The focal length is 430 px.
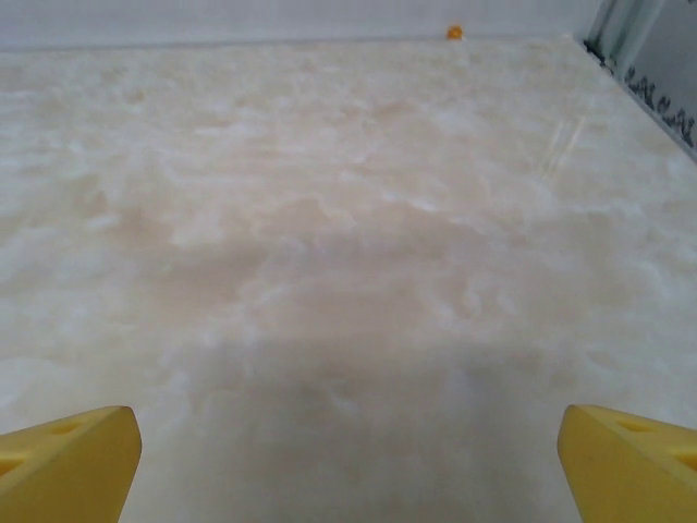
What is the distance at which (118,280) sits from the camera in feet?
0.670

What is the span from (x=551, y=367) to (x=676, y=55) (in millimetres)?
355

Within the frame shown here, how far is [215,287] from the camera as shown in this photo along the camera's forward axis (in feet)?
0.664

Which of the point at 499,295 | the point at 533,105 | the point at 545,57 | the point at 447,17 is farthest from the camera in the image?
the point at 447,17

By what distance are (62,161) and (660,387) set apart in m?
0.337

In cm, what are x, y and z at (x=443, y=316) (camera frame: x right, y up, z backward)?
(4.3, -2.3, -19.4)

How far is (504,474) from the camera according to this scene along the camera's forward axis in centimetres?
15.1

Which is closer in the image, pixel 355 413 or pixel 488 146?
pixel 355 413

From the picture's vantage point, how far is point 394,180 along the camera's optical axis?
255 mm

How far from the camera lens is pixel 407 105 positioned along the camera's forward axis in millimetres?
310

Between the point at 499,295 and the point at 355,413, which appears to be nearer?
the point at 355,413

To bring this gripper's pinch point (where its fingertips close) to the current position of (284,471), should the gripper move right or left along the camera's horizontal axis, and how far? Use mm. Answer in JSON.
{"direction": "left", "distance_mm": 23}

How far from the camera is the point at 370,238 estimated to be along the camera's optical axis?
0.224 m

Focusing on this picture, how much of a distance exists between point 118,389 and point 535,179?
245mm

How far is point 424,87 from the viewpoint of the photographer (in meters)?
0.327

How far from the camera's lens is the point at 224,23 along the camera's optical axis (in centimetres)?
39.5

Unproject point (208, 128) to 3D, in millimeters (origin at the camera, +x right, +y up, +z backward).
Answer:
(-95, 93, -288)

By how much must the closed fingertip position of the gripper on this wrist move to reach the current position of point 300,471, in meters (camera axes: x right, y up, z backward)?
(-0.018, -0.037, -0.058)

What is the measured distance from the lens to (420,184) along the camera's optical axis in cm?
25.2

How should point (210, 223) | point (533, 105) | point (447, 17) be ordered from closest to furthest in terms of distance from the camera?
point (210, 223) < point (533, 105) < point (447, 17)

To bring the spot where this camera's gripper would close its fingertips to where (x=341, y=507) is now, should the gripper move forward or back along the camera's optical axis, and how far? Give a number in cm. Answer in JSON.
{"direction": "forward", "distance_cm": 5.1}

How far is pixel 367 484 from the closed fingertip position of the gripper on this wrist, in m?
0.069

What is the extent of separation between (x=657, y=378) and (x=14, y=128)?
39.5cm

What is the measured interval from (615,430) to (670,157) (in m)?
0.273

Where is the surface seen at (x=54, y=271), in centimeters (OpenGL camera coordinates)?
(-14.3, -0.3, -20.7)

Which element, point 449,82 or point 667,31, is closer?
point 449,82

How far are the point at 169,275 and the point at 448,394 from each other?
139 mm
